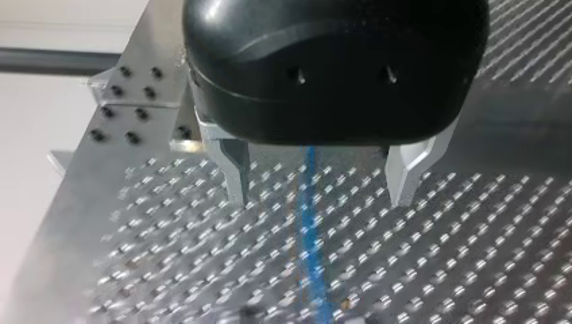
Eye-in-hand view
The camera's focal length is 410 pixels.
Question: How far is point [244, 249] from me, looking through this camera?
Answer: That's 0.280m.

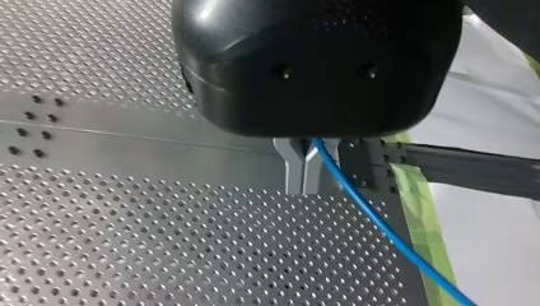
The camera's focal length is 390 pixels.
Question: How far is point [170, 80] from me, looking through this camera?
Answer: That's 0.625m.

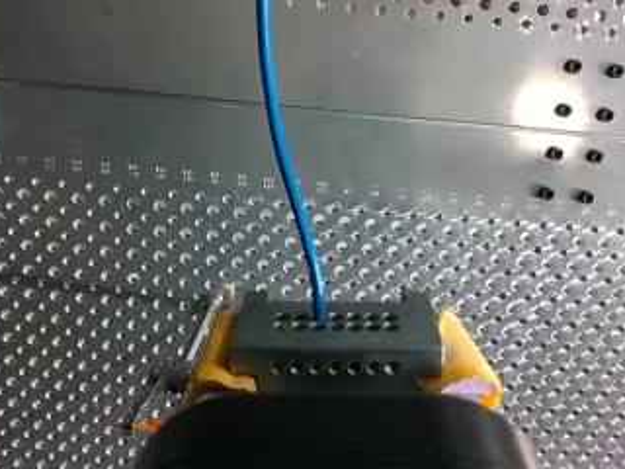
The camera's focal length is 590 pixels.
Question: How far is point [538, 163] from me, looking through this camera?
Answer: That's 0.432m.

